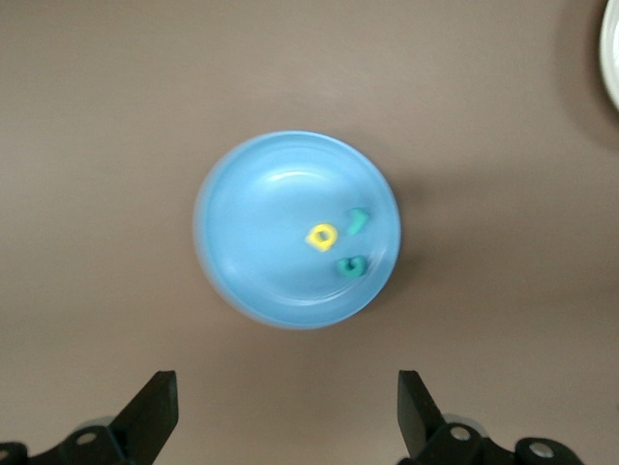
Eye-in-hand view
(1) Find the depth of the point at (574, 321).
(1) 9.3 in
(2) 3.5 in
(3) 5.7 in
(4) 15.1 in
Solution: 4
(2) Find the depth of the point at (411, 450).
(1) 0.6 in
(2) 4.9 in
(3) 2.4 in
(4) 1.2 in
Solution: 2
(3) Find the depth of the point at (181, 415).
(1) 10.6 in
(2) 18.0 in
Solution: 2
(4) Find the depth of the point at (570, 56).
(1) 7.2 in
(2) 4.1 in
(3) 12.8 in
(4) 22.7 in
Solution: 3
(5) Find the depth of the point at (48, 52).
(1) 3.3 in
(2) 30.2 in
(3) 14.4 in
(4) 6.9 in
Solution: 3
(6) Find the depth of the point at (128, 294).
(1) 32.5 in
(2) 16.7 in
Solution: 2
